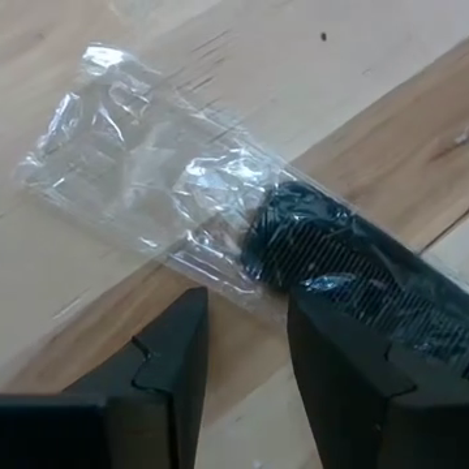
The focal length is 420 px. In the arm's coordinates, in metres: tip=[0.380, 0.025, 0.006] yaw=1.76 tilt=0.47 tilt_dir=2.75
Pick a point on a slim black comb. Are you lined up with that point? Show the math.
Slim black comb: at (361, 279)
Where the gripper would land: (246, 311)
Gap right in the picture ≈ 0.026 m
Gap up in the picture ≈ 0.008 m
Picture right, in the arm's axes = (cos(yaw), sin(yaw)) = (cos(1.76), sin(1.76)) = (-0.188, 0.982)
Picture up, in the arm's axes = (-sin(yaw), cos(yaw)) = (-0.982, -0.188)
Move = gap right × picture right + gap up × picture up = 0.026 × (-0.188, 0.982) + 0.008 × (-0.982, -0.188) = (-0.013, 0.024) m
Goal = tip + move = (0.380, 0.025) + (-0.013, 0.024) = (0.367, 0.049) m
Length of the move = √((-0.013)² + 0.024²) = 0.027 m
Lined up (within 0.02 m)? 0.027 ≥ 0.02, so no
